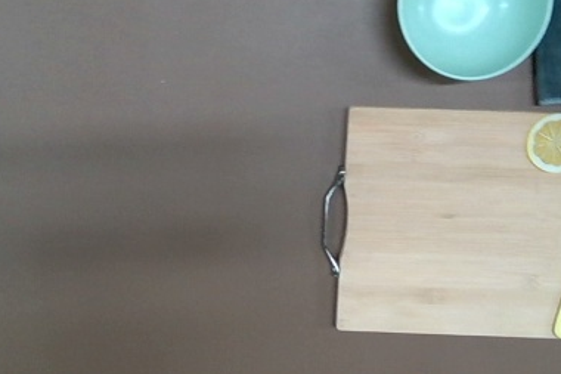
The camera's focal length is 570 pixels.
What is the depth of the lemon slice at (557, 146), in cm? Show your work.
Real size ≈ 5.7 cm
Edges: (557, 114), (557, 172)
Size in pixels = 172 - 114 = 58 px
Distance from the camera = focal length · real size / size in pixels = 570 · 5.7 / 58 = 56.0 cm
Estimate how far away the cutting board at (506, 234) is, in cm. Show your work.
Real size ≈ 23.5 cm
Edges: (502, 336), (511, 113)
Size in pixels = √((511 - 502)² + (336 - 113)²) = 223 px
Distance from the camera = focal length · real size / size in pixels = 570 · 23.5 / 223 = 60.1 cm
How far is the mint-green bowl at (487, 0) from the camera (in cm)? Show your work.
Real size ≈ 13.3 cm
Edges: (397, 0), (552, 0)
Size in pixels = 552 - 397 = 155 px
Distance from the camera = focal length · real size / size in pixels = 570 · 13.3 / 155 = 48.9 cm
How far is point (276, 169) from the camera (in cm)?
58.2
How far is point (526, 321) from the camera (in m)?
0.60
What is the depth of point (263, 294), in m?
0.61
